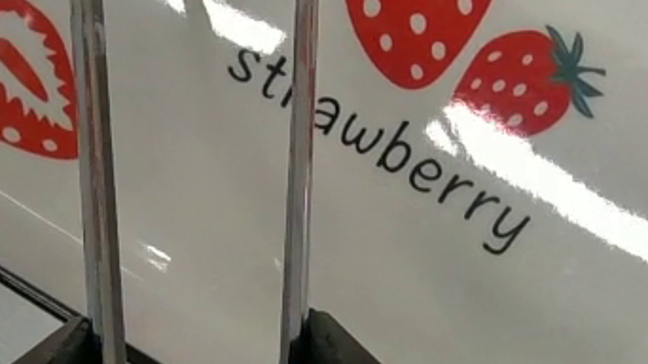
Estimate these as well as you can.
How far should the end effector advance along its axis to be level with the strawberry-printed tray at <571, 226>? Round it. around 7 centimetres
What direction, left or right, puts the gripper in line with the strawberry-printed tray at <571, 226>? right
